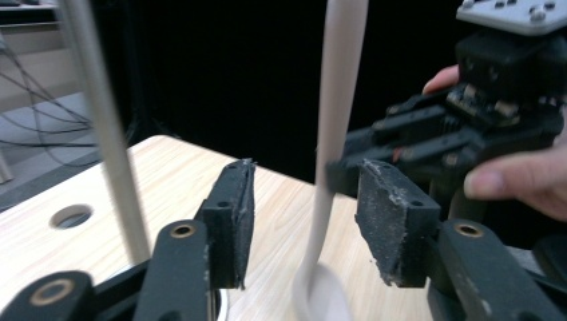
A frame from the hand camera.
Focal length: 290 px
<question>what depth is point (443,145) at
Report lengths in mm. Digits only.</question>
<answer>164</answer>
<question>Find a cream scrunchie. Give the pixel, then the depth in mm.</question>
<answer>not in this picture</answer>
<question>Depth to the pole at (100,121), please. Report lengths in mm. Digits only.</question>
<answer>175</answer>
